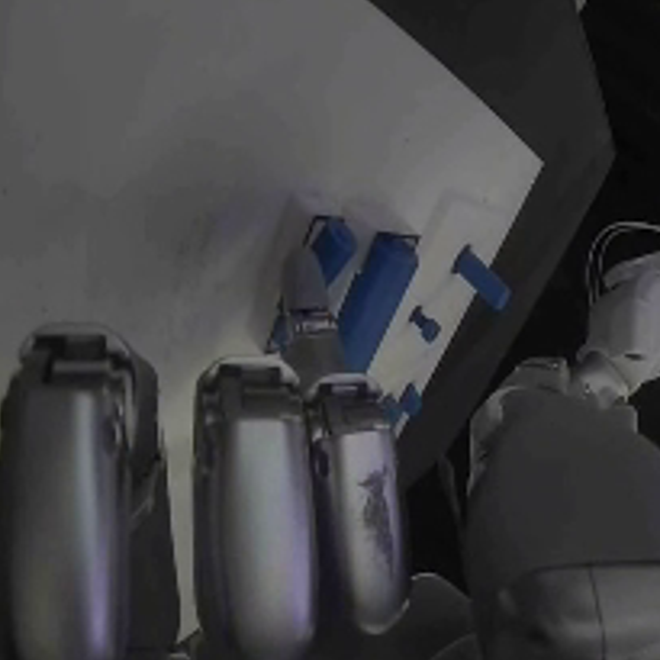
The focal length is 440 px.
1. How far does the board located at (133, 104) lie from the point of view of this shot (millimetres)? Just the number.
106
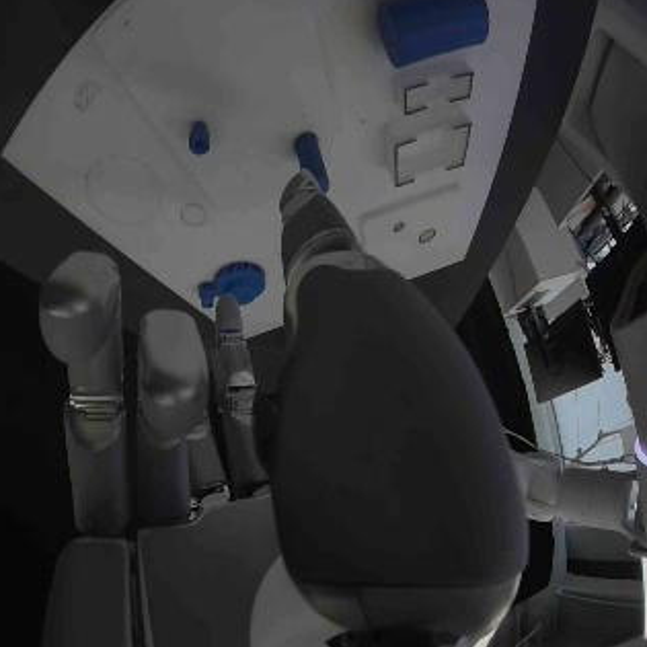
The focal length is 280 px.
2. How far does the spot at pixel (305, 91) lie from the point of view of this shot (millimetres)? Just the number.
150
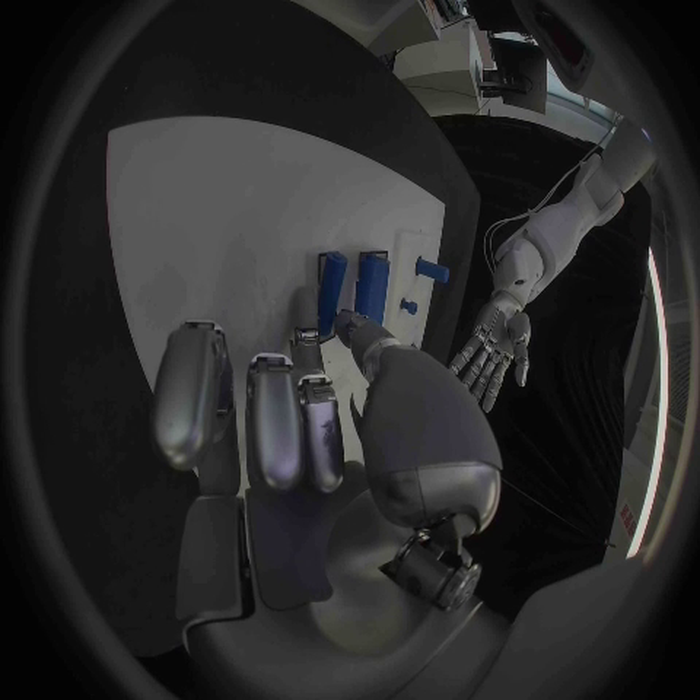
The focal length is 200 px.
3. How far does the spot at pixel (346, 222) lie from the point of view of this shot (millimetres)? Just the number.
147
